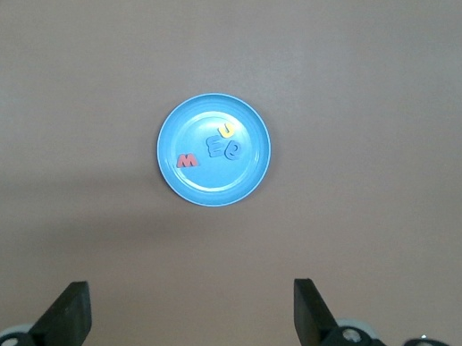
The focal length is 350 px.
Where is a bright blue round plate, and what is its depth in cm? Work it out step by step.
Position in the image: (214, 144)
Edges: (157, 150), (270, 150)
Span in pixels = 270 - 157 = 113 px
Physical span ~ 19.6 cm
Depth = focal length * physical span / span in pixels = 350 * 19.6 / 113 = 60.7 cm
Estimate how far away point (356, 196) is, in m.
0.646
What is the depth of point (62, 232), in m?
0.624
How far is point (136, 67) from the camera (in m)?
0.602
